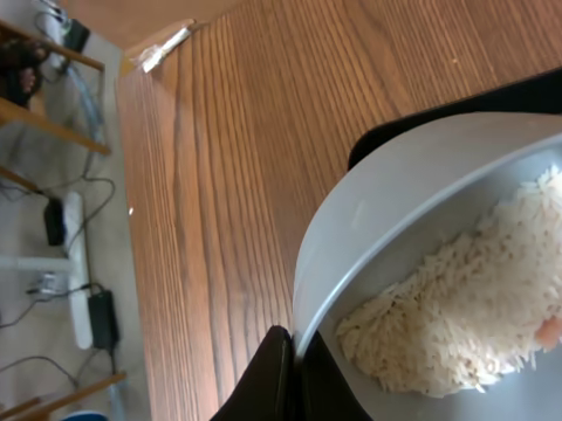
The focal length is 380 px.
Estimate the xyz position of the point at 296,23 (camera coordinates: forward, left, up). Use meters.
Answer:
(0.313, -0.013, 0.154)

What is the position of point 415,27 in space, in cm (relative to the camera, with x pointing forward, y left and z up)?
(26.8, -9.6, 13.1)

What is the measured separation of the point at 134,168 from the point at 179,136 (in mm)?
59

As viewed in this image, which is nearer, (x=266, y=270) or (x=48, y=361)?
(x=266, y=270)

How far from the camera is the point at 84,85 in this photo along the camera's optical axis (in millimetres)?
1796

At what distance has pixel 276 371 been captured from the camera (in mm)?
70

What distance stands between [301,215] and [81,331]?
150.7cm

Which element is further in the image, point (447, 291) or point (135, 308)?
point (135, 308)

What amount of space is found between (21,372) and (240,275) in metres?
1.821

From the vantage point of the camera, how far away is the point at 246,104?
322 mm

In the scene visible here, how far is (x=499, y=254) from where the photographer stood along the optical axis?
11.6 cm

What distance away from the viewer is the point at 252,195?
0.303 m

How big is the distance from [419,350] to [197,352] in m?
0.219

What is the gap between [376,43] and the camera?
27.9 cm

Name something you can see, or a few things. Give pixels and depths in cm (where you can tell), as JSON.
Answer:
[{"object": "small grey-white bowl", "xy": [432, 176]}, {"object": "black tray", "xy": [527, 95], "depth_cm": 20.1}]

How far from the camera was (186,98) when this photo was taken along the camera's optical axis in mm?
353

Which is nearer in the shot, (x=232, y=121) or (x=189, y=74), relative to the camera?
(x=232, y=121)

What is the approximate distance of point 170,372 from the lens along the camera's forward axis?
30.8 cm
